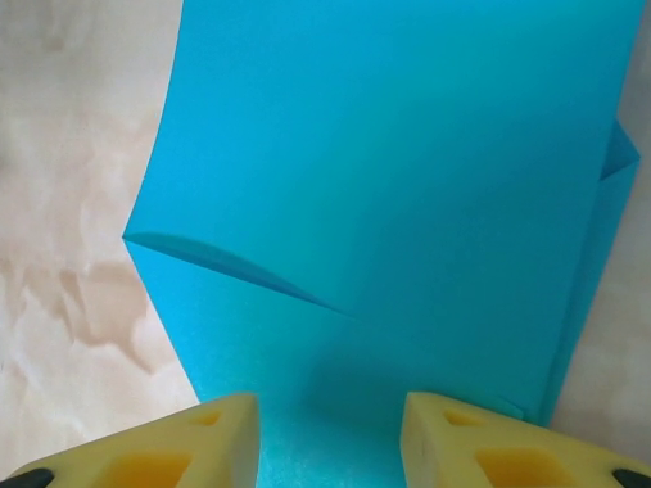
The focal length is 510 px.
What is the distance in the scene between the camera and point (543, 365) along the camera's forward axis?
78mm

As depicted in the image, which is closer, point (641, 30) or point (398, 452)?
point (641, 30)

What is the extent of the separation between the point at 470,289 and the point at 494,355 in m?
0.011

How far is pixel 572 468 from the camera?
0.211ft

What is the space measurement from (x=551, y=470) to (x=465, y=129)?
5.1 centimetres

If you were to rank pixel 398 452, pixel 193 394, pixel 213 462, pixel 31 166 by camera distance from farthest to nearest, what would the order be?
pixel 31 166 → pixel 193 394 → pixel 398 452 → pixel 213 462

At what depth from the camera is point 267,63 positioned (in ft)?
0.329

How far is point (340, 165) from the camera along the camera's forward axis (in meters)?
0.093

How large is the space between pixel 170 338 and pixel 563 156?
96 millimetres

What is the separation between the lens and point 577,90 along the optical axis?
7.1cm

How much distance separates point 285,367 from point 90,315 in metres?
0.072

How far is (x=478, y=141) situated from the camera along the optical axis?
0.260 feet

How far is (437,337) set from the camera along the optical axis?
0.086 m

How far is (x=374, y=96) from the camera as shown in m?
0.088

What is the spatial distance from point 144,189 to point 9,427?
11.2 cm

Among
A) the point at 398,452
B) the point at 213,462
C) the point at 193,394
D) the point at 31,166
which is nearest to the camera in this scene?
the point at 213,462

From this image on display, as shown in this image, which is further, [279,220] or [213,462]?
[279,220]

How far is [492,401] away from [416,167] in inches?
1.59

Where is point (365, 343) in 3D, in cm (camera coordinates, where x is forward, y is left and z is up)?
(9.3, -0.7, -1.8)

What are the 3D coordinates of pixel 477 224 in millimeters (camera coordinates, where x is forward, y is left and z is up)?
(81, -24, 3)

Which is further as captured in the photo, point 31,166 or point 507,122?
point 31,166

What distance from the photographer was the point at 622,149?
72mm

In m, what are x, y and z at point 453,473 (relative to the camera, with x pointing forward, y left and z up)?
(0.064, -0.016, -0.029)
